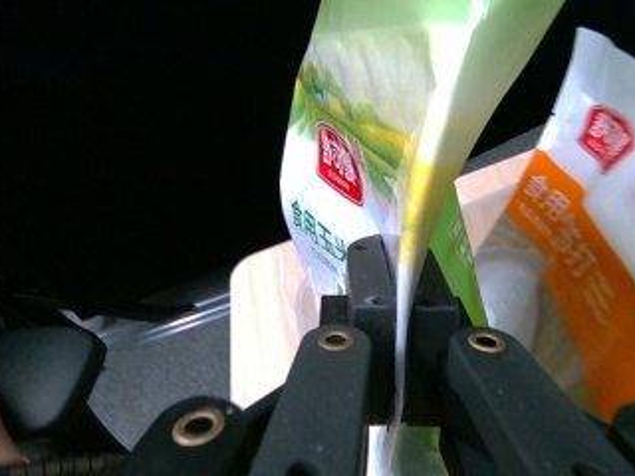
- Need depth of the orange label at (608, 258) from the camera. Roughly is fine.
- 6 in
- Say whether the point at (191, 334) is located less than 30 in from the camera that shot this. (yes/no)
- no
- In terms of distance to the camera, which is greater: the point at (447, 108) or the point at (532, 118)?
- the point at (532, 118)
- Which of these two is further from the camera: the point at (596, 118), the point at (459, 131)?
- the point at (596, 118)
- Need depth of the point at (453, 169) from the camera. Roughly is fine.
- 3 in
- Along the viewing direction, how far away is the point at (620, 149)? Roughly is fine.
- 6 in
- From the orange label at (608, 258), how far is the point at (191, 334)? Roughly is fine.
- 49 in
